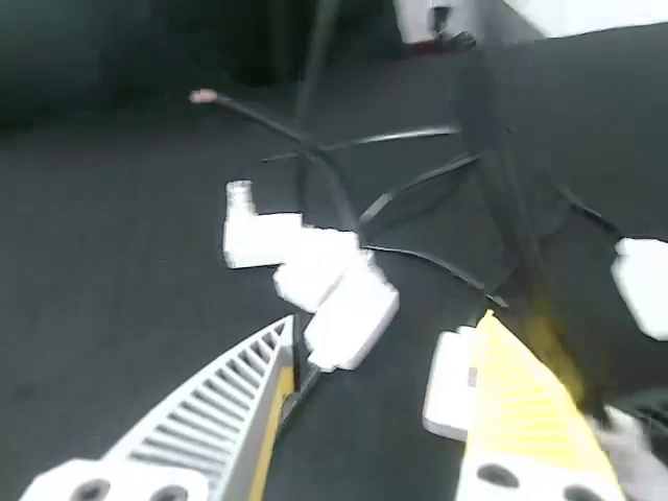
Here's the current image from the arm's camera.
how wide would u say the white corded connector at (356, 313) is
Tell me briefly.
Answer:
I'd estimate 1.5 in.
Tell me the actual length of the white corded connector at (356, 313). Tell me briefly.
Answer:
Somewhere around 2.3 in.
Can you tell how far the white adapter block at (318, 260) is from the camera? Tell me briefly.
Answer:
The white adapter block at (318, 260) sits about 10.8 in away.
Distance of the white corded connector at (356, 313) from the lens? Tell me briefly.
Answer:
Looks like 10.0 in.
